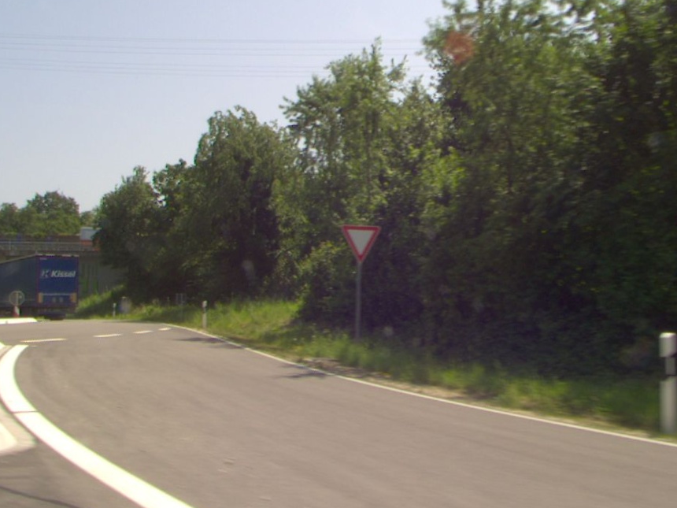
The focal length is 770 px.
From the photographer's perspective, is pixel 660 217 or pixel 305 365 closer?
pixel 660 217

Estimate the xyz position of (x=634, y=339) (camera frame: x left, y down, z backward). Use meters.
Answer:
(-5.43, 1.51, -13.99)

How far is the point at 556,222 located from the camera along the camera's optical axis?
594 inches

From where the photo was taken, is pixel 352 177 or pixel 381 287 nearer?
pixel 381 287

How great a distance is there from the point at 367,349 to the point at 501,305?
313 cm

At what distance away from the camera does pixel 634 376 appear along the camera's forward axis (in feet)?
43.1

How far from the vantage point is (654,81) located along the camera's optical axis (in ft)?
47.5

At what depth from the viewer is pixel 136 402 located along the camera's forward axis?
9.30m

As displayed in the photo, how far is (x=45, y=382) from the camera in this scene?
36.0 feet

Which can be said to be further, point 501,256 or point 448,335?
point 448,335

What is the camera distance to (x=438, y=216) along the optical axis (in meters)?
19.1

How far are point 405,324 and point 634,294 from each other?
8091 millimetres

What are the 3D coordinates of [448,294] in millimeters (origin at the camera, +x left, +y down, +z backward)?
(-2955, 1035, -20660)

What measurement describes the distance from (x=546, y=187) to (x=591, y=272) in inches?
81.9

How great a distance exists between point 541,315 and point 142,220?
5523 cm

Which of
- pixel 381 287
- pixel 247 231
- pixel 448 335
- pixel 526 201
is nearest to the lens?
pixel 526 201

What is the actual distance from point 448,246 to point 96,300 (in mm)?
57598

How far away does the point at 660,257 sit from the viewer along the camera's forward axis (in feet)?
43.9

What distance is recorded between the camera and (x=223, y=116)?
137 ft

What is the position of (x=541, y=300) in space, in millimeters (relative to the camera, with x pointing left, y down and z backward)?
(-4257, 927, -16034)

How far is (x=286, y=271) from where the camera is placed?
135ft

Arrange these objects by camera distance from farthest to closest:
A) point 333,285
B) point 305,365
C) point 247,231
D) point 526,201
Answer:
point 247,231 → point 333,285 → point 526,201 → point 305,365

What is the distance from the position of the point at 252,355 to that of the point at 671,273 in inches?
344
